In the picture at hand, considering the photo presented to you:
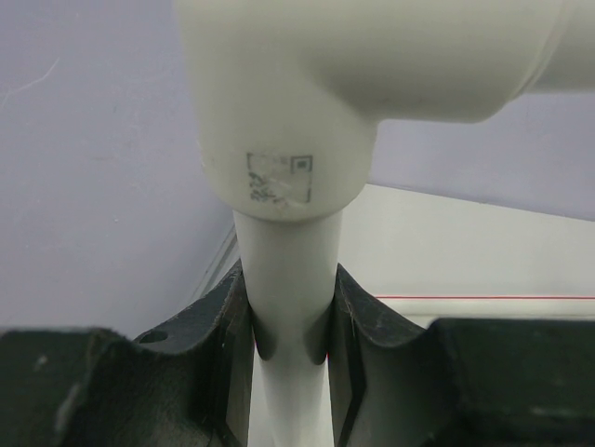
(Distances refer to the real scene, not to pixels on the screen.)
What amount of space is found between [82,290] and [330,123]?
326 millimetres

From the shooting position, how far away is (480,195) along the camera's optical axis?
1.891 feet

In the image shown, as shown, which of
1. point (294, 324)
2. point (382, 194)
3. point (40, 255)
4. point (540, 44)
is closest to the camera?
point (540, 44)

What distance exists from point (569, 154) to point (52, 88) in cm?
59.1

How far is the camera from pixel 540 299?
0.445 meters

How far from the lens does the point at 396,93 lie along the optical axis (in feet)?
0.214

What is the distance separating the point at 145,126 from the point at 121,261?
0.135 metres

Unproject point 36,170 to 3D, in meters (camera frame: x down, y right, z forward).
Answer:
(-0.038, -0.184, 0.254)

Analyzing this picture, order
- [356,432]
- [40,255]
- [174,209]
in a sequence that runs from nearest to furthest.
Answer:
[356,432] → [40,255] → [174,209]

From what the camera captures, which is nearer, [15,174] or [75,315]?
[15,174]

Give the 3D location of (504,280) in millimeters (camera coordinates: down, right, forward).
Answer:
(72, 268, 471)

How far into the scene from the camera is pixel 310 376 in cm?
13.2

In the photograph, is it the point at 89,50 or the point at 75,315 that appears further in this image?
the point at 75,315

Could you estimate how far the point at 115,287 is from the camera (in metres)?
0.360

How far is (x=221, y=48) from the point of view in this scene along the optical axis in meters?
0.061

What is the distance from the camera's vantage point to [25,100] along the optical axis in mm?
236

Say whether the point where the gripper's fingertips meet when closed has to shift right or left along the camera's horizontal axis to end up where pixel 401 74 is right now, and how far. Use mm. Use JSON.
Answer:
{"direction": "right", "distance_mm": 21}

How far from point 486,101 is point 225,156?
5.0cm

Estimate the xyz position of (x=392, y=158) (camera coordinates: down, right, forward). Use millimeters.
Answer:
(-105, 148, 573)

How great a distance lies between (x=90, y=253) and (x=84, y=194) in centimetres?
5.5

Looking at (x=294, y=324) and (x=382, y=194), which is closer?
(x=294, y=324)

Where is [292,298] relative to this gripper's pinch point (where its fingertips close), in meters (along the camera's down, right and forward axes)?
(0.002, 0.002, -0.046)

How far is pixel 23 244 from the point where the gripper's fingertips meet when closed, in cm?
21.9

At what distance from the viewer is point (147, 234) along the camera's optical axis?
39.4cm

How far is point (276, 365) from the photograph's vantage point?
12.7 centimetres

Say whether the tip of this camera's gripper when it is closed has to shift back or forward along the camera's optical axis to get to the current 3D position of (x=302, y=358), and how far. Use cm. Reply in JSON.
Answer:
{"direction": "back", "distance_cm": 2.7}

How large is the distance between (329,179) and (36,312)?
29.9 cm
